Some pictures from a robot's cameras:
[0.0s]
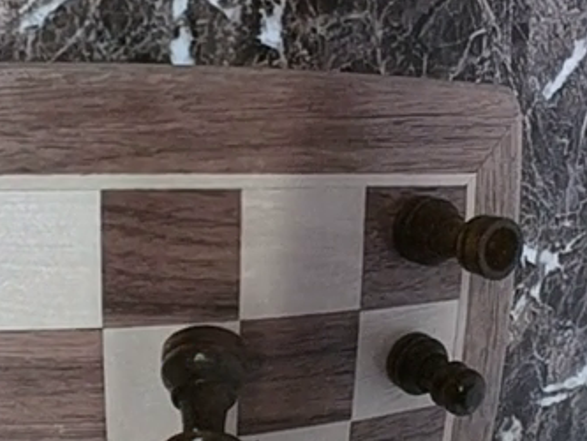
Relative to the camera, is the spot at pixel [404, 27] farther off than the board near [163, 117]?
yes
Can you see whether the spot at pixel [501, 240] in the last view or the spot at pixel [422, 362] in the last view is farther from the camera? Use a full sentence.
Comparing how far the spot at pixel [501, 240] in the last view and the spot at pixel [422, 362] in the last view are from the camera, the farther is the spot at pixel [422, 362] in the last view.
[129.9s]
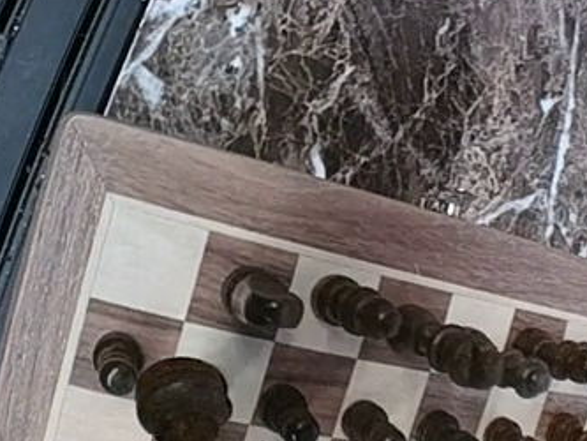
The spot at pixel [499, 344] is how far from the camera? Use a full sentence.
The distance between the lens and the spot at pixel [499, 344] is 22.2 cm.
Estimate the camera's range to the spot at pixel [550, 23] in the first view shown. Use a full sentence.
Measured from the camera, the spot at pixel [550, 23] in the first view shown is 19.2 cm away.
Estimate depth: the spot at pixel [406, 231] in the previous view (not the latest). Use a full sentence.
The estimated depth of the spot at pixel [406, 231] in the previous view (not the latest) from the camera is 14.3 cm.
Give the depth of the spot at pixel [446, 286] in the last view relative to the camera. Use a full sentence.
The camera depth at the spot at pixel [446, 286] in the last view is 21.3 cm.
